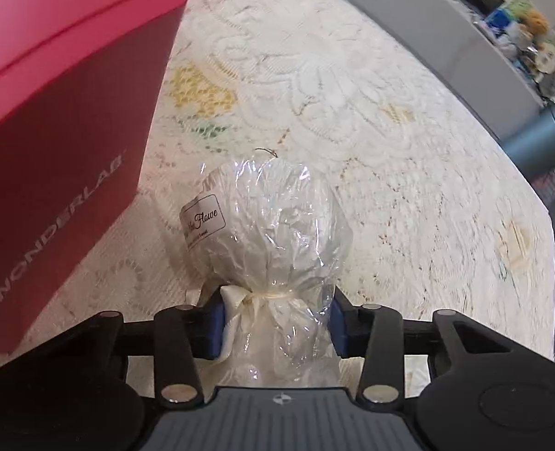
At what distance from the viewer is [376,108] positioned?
0.943ft

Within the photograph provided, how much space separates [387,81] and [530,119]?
1399 mm

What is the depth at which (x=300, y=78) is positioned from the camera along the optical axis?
0.257 m

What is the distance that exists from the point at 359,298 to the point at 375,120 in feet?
0.523

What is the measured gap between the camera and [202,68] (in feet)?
0.710

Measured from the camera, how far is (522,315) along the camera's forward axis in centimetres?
28.7

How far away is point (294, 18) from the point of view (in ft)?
0.951

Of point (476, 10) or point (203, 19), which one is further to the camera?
point (476, 10)

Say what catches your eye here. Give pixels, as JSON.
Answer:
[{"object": "glossy crimson cardboard box", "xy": [26, 125]}, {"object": "cream lace-patterned bedspread", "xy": [371, 125]}, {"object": "cream ribbon", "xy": [247, 300]}]

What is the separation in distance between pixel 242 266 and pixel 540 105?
164.1 centimetres

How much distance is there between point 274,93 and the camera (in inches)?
9.32

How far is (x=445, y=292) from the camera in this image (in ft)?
0.798

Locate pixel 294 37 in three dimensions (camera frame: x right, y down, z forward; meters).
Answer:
(0.015, -0.170, 0.276)

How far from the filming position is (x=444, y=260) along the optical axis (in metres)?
0.255

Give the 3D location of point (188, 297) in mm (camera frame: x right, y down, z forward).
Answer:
(-43, 35, 161)

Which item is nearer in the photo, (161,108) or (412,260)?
(161,108)

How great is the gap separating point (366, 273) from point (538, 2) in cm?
168.8

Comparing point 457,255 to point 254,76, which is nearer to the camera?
point 254,76
